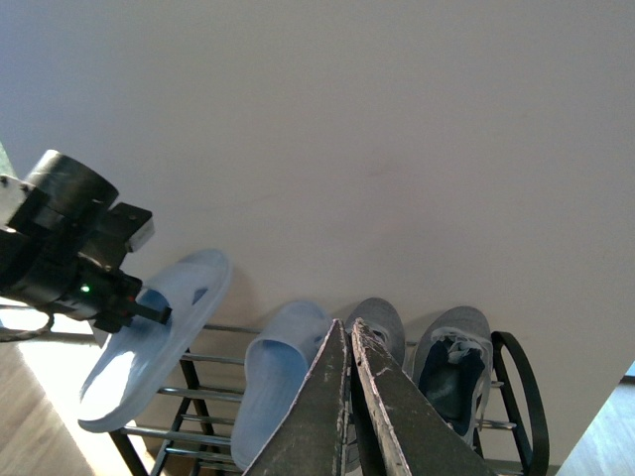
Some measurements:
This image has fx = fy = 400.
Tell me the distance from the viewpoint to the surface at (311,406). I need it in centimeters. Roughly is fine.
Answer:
approx. 7 centimeters
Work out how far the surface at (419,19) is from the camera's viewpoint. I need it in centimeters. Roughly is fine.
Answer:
approx. 39 centimeters
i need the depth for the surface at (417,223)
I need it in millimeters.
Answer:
approx. 507 millimeters
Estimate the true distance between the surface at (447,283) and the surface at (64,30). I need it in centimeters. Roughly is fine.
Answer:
approx. 56 centimeters
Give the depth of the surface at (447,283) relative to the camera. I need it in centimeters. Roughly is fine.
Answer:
approx. 55 centimeters
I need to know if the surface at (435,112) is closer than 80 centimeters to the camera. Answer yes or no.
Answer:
yes
